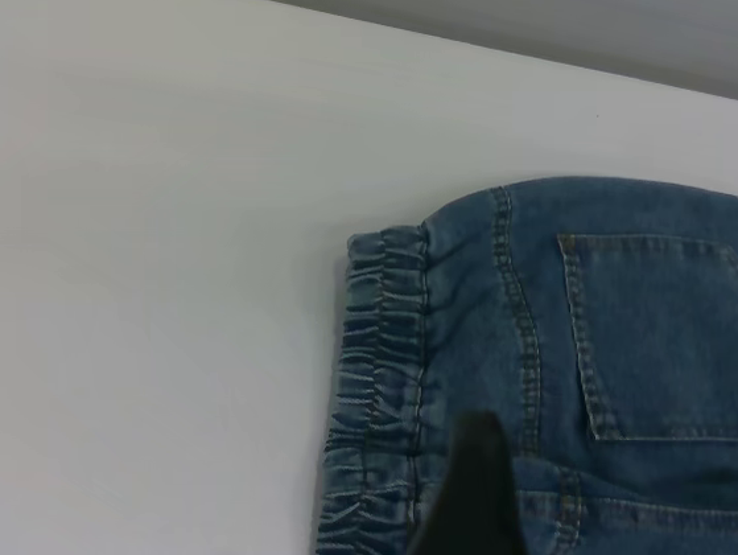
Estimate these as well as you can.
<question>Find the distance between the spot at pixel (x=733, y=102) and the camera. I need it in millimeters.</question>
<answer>Depth: 546mm.</answer>
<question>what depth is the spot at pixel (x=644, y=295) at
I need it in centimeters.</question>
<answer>The spot at pixel (x=644, y=295) sits about 44.8cm away.</answer>
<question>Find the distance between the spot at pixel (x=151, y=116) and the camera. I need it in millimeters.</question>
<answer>The camera is 447mm from the spot at pixel (x=151, y=116).</answer>
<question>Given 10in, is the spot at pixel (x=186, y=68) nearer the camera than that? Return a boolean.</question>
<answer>False</answer>
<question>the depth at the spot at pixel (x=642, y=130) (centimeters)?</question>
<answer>The camera is 51.7cm from the spot at pixel (x=642, y=130).</answer>
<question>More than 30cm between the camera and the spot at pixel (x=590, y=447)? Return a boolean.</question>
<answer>True</answer>
